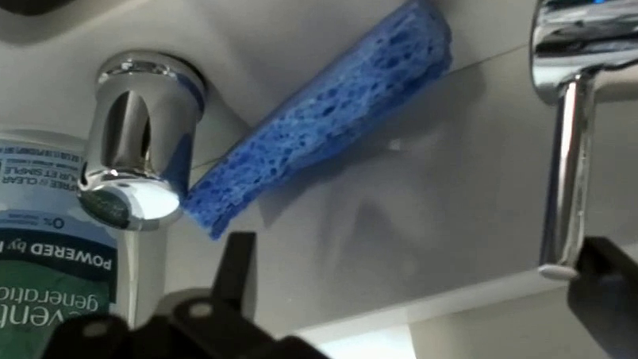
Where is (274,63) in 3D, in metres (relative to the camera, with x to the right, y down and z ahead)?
(-0.019, -0.050, 0.249)

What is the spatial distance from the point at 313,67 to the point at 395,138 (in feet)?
0.157

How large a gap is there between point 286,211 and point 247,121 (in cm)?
4.8

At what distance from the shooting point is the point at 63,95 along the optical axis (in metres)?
0.251

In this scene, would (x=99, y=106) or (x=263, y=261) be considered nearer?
(x=99, y=106)

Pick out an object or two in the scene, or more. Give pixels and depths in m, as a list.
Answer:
- short chrome cylinder (146,134): 0.220 m
- blue sponge (329,110): 0.186 m

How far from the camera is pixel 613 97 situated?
17.6cm

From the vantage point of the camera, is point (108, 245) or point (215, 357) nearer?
point (215, 357)

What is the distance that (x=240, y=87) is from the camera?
25.9 centimetres

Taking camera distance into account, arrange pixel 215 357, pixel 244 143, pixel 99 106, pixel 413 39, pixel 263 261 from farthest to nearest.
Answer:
pixel 263 261, pixel 99 106, pixel 244 143, pixel 413 39, pixel 215 357

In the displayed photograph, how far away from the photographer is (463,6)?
0.236 m

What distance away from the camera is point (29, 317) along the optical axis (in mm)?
215

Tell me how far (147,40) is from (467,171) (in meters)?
0.139

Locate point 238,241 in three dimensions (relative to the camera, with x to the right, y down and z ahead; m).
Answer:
(-0.021, 0.016, 0.147)

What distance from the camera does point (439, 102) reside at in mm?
260

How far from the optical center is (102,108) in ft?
0.757

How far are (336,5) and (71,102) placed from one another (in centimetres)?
12.4

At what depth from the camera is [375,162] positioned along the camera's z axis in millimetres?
257
